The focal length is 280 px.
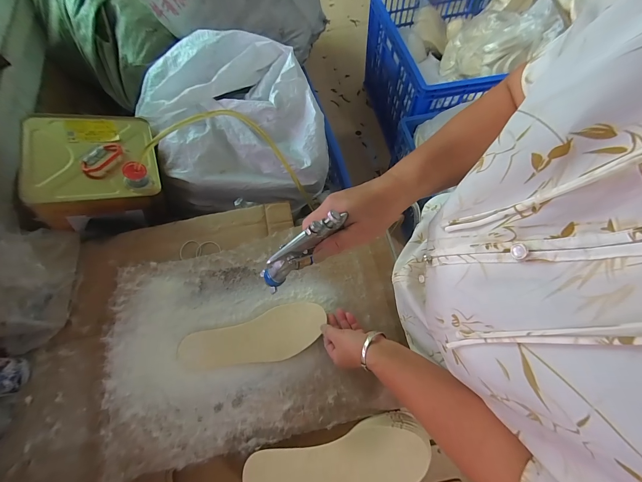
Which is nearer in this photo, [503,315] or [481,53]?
[503,315]

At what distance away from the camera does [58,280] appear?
0.59 m

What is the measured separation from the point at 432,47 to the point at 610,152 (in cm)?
164.4

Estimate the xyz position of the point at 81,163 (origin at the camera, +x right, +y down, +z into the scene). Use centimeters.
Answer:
(-51.8, -16.7, 59.8)

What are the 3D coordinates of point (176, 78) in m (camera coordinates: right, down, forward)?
(-0.381, -0.428, 0.728)

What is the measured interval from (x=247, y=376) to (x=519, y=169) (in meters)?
0.49

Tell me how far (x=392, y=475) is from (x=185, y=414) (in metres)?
0.34

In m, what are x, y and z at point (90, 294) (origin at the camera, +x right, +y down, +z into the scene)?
(-0.482, 0.111, 0.577)

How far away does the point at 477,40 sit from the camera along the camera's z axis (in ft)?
4.02

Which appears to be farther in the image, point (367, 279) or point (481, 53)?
point (481, 53)

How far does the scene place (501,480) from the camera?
0.837 ft

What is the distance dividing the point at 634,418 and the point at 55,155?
2.932 feet

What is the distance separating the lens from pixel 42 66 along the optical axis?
89.2 cm

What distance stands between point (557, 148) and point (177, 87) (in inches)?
33.94

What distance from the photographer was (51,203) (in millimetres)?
543

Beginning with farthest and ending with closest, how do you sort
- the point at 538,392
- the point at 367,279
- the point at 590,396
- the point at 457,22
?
1. the point at 457,22
2. the point at 367,279
3. the point at 538,392
4. the point at 590,396

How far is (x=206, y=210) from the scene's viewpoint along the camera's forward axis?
0.77m

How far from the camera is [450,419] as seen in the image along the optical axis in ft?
1.00

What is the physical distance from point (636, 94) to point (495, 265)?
133 millimetres

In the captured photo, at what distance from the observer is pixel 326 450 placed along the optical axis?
0.41 metres

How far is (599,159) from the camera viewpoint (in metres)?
0.19

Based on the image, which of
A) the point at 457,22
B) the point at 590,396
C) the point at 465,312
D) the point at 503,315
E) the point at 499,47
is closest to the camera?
the point at 590,396

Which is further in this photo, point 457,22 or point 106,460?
point 457,22
